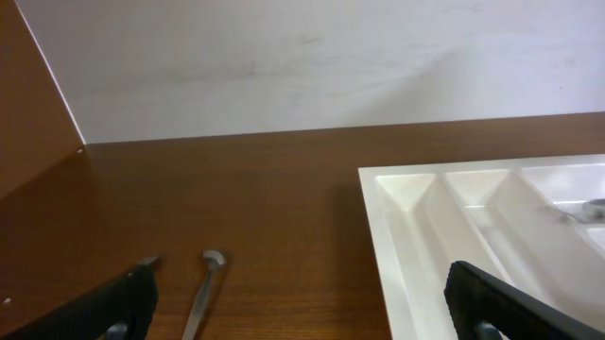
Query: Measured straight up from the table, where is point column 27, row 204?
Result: 0 mm.
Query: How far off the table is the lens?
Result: 249 mm.
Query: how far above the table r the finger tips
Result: 171 mm.
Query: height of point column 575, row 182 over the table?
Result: 28 mm.
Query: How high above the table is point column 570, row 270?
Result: 18 mm.
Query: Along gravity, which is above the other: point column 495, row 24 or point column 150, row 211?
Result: Point column 495, row 24.
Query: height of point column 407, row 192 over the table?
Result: 25 mm.
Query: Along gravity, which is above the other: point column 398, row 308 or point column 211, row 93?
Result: Point column 211, row 93.
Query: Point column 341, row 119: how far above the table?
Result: 17 mm.
